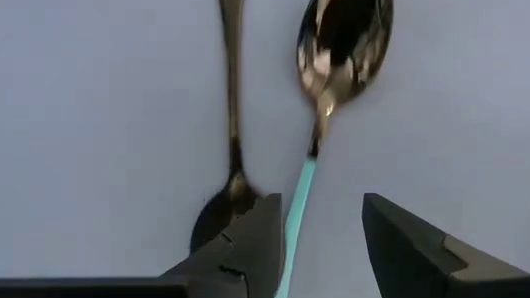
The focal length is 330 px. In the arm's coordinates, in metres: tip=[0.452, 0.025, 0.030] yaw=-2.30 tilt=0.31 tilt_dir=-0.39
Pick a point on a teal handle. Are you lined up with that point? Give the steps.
Teal handle: at (301, 191)
Going straight down, the gripper lands at: (333, 194)
Error right in the picture ≈ -0.014 m
Error up in the picture ≈ 0.002 m
Picture right, in the arm's axes = (cos(yaw), sin(yaw)) = (cos(-2.30), sin(-2.30)) = (-0.666, -0.746)
Picture up, in the arm's axes = (-sin(yaw), cos(yaw)) = (0.746, -0.666)
Move = error right * picture right + error up * picture up = -0.014 * (-0.666, -0.746) + 0.002 * (0.746, -0.666) = (0.011, 0.009) m
Goal = tip + move = (0.452, 0.025) + (0.011, 0.009) = (0.463, 0.034) m
Distance to move = sqrt(0.011^2 + 0.009^2) = 0.014 m
Lined up (within 0.02 m)? 0.014 < 0.02, so yes
